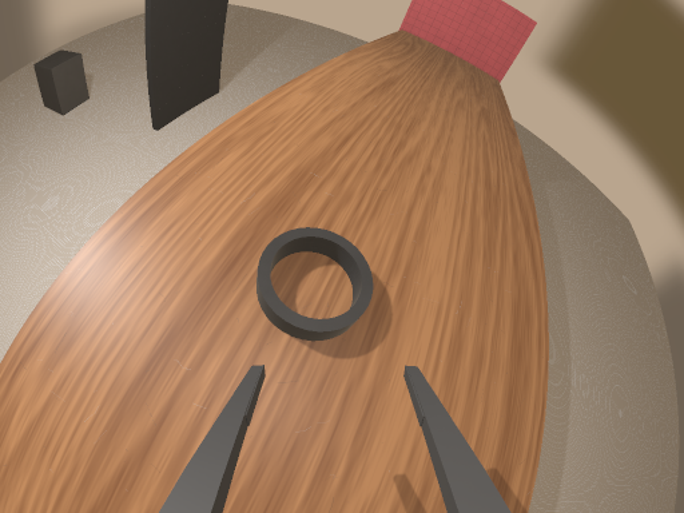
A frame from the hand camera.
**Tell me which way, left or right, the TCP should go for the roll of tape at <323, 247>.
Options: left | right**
left

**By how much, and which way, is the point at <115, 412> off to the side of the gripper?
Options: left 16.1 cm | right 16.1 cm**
left 16.1 cm

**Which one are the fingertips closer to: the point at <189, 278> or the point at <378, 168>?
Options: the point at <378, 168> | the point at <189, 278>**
the point at <189, 278>

